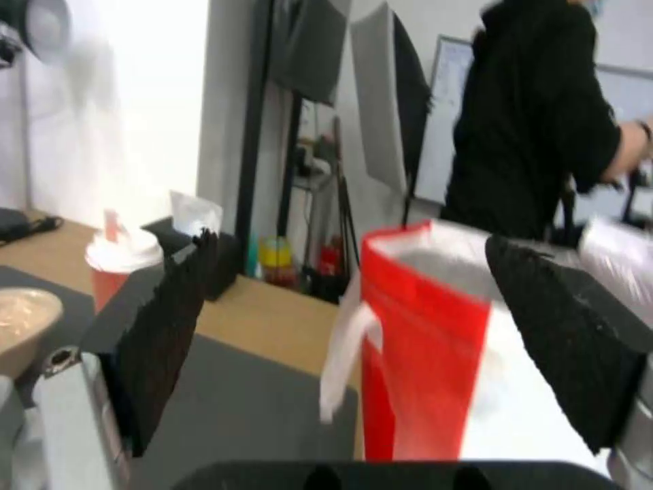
What distance is the point at (x=120, y=357) from the camera at, in centimetres?
7.3 cm
how far away is the point at (x=285, y=138) from the point at (x=135, y=363)
In centimetres, please.
141.6 cm
The point at (x=135, y=363): less than 5.4 cm from camera? Yes or no?
No
